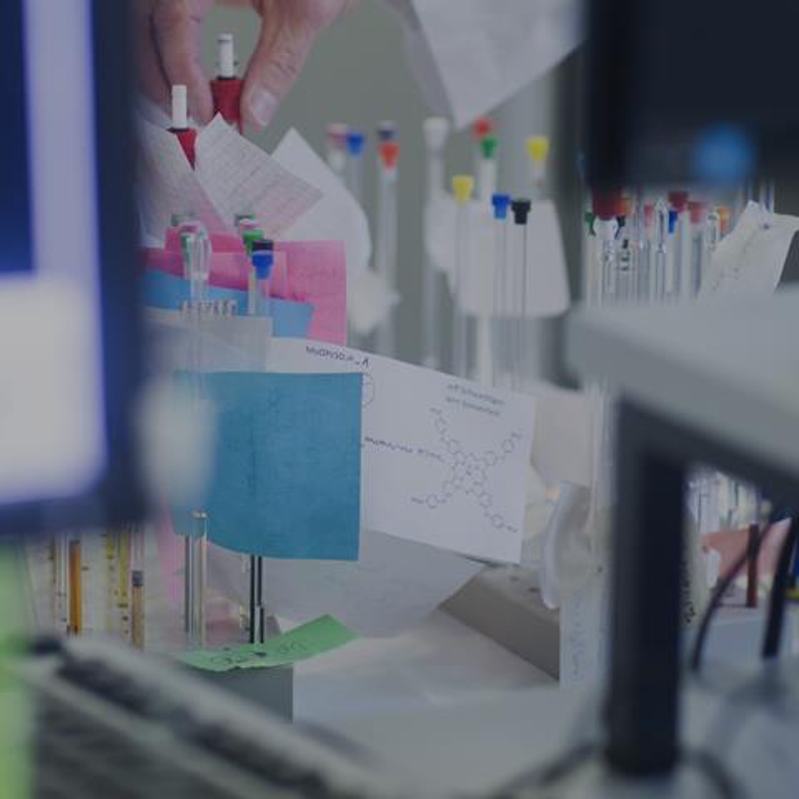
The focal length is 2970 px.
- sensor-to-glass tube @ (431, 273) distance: 1.53 m.
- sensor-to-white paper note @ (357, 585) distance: 1.23 m.
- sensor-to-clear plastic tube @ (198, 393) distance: 1.19 m.
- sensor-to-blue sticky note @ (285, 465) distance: 1.20 m.
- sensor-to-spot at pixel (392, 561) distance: 1.23 m.
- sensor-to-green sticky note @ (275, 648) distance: 1.21 m.
